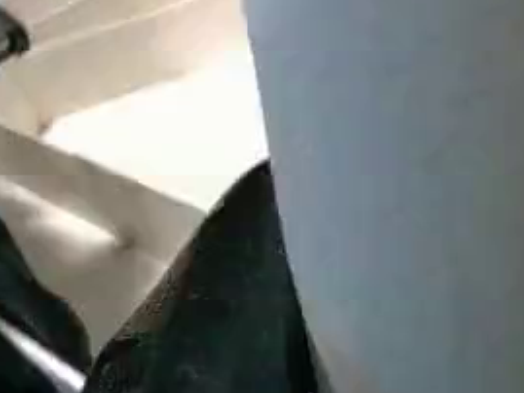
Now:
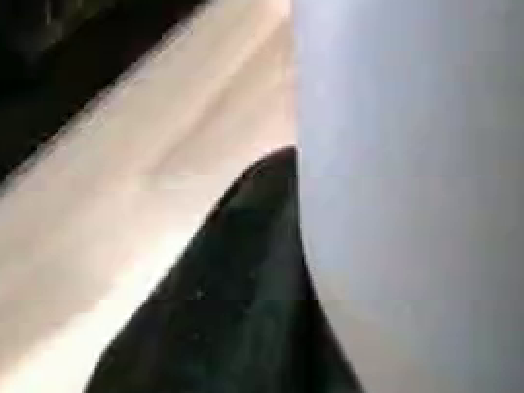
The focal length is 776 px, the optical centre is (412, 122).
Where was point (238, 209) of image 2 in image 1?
on the gripper
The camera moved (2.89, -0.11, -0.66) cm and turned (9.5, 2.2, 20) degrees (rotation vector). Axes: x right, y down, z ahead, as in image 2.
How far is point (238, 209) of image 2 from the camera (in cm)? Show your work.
Same point in image 1: it moves with the camera, so can't triangulate
Depth by eye ~ 8.2 cm
